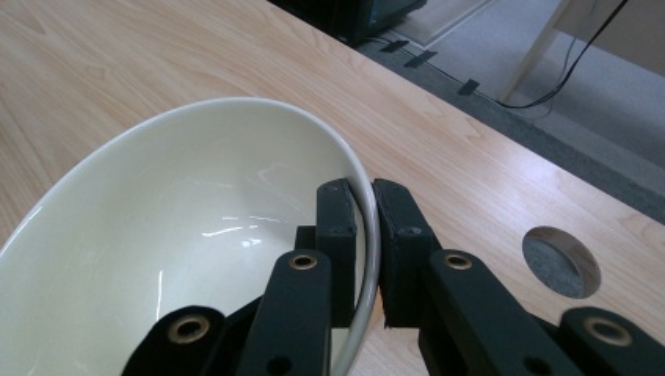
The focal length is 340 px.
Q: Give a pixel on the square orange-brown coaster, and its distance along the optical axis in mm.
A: No square orange-brown coaster in view, so I can't say.
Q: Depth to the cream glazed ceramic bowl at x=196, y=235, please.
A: It's 170 mm away.
